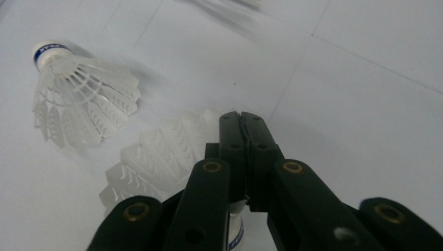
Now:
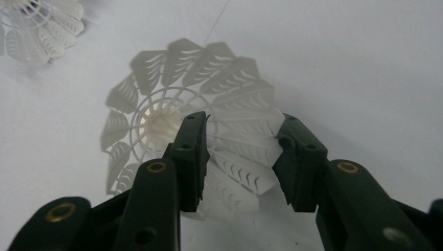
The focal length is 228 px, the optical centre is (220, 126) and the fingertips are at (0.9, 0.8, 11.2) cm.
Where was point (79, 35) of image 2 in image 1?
[132, 114]
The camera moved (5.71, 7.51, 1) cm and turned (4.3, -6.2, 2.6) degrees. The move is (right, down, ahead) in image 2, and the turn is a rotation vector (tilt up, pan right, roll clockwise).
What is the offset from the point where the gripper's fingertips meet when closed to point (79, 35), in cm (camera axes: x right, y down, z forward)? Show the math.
Match in image 1: (132, 114)
Lens distortion: small
Corrected for the turn = (132, 114) rotated by (-4.3, 6.2, -2.6) degrees = (159, 135)
Shift in y = 135 - 35 = 100 px
Pixels from centre = 135 - 126 = 9 px
Depth = (focal length * move down - pixels from centre * move ahead) / shift = (228 * 7.51 - 9 * 1) / 100 = (1712.28 - 9) / 100 = 1703.28 / 100 = 17.0 cm
Right of the camera = (x - centre x) * depth / focal length = (79 - 220) * 17.0 / 228 = -10.5 cm
Down from the camera = (y - centre y) * depth / focal length = (35 - 126) * 17.0 / 228 = -6.8 cm
From the fingertips = (right, down, depth) - fingertips = (-10.5, -6.8, 17.0) - (0.9, 0.8, 11.2) = (-11.4, -7.6, 5.8) cm
Between the fingers? no
